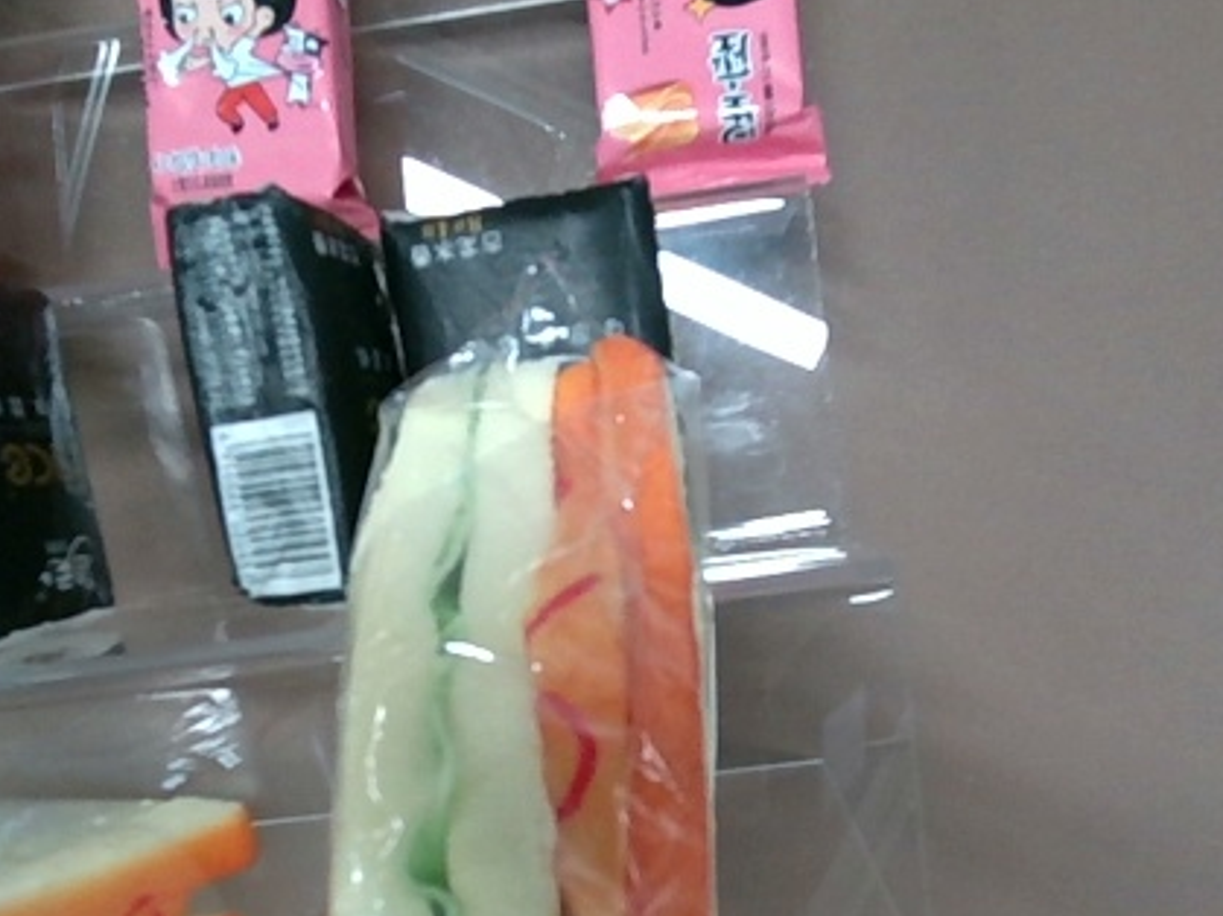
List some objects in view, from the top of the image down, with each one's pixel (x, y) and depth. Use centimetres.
black snack box: [544, 275], 21.6 cm
black snack box: [287, 325], 19.7 cm

